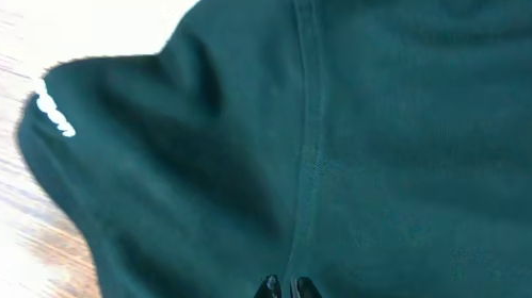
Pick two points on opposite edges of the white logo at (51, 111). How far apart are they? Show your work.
Real size ≈ 2.5 cm
Endpoints: (36, 88), (68, 137)
Apparent size = sqrt((68 - 36)^2 + (137 - 88)^2) = 59 px
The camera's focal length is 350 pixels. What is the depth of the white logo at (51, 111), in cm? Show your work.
Distance from the camera = focal length * real size / apparent size = 350 * 2.5 / 59 = 14.8 cm
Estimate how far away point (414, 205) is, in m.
0.142
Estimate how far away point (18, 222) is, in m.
0.211
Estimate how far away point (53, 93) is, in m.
0.149
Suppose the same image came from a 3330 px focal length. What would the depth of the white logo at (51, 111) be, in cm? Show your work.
Distance from the camera = focal length * real size / apparent size = 3330 * 2.5 / 59 = 141.1 cm
